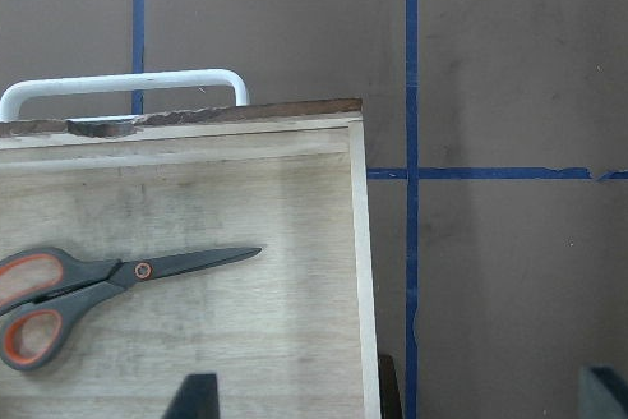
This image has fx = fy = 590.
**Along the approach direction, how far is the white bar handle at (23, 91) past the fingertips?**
23.6 cm.

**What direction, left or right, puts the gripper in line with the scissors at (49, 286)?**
Left.

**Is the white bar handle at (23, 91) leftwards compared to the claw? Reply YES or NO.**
YES.

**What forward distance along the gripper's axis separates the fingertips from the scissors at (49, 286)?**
22.8 cm.

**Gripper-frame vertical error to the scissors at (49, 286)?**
Down: 4.6 cm.

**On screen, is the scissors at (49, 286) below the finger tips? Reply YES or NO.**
NO.

